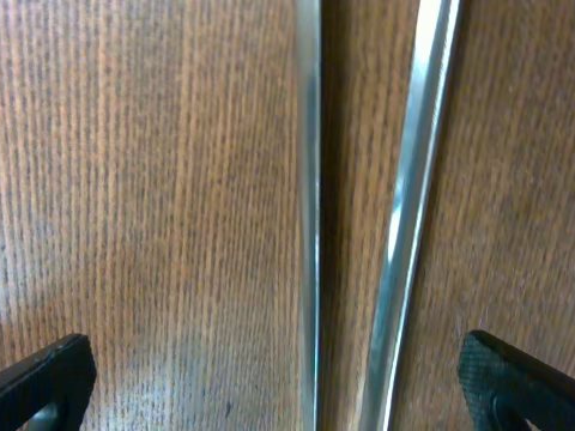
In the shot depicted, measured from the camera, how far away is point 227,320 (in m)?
0.124

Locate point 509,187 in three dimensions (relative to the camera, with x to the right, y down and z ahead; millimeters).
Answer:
(64, -8, 112)

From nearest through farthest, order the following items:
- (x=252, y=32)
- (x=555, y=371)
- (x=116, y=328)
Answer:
(x=555, y=371) → (x=252, y=32) → (x=116, y=328)

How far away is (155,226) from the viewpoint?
115 millimetres

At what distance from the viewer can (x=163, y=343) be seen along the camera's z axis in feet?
0.416

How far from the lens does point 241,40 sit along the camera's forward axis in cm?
10.1

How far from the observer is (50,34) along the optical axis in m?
0.100

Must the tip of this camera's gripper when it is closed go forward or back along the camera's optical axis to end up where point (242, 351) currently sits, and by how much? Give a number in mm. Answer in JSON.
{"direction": "forward", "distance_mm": 33}

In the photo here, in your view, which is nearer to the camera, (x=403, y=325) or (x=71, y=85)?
(x=71, y=85)

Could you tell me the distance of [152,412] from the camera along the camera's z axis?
0.135 m

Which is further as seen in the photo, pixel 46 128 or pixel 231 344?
pixel 231 344

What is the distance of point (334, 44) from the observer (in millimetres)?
101

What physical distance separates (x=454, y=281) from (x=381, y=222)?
31 mm

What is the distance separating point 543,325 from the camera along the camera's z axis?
4.94 inches

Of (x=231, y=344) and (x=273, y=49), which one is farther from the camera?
(x=231, y=344)

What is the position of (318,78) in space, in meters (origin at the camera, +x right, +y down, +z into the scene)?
(0.008, -0.036, 0.102)

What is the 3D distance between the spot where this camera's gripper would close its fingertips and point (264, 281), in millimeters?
29

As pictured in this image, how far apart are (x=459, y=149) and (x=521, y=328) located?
2.51 inches

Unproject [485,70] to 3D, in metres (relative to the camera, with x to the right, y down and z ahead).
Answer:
(0.052, -0.038, 0.103)

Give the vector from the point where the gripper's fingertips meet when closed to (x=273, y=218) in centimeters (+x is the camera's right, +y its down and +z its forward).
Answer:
(-0.1, -3.3, 2.0)

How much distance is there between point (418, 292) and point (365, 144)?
0.163 feet

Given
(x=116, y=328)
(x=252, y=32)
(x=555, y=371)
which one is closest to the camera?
(x=555, y=371)

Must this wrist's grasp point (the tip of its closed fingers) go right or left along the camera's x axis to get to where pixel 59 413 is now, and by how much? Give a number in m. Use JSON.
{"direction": "left", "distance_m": 0.046}

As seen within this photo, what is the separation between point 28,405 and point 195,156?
69 millimetres

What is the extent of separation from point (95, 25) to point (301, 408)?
13.4 cm

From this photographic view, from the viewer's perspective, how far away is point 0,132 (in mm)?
107

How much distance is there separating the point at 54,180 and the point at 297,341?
0.089 meters
